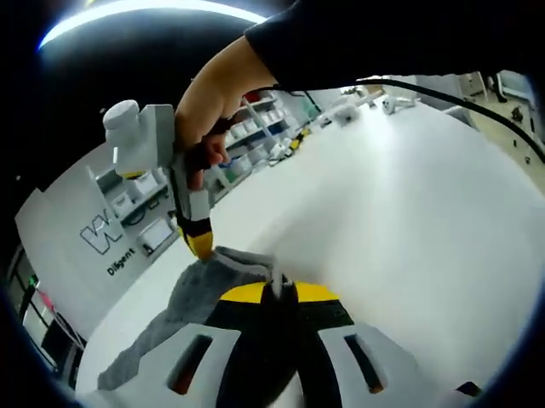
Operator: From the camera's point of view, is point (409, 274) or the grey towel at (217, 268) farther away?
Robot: I'd go with the grey towel at (217, 268).
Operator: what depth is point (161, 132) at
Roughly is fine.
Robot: I'd say 128 millimeters.
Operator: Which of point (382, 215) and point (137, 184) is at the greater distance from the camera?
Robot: It would be point (137, 184).
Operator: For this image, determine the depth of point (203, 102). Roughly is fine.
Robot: Somewhere near 141 millimeters.
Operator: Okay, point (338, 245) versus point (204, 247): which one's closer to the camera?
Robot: Closer: point (338, 245)
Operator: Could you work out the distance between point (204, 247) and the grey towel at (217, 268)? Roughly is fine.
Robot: Looks like 29 millimeters.
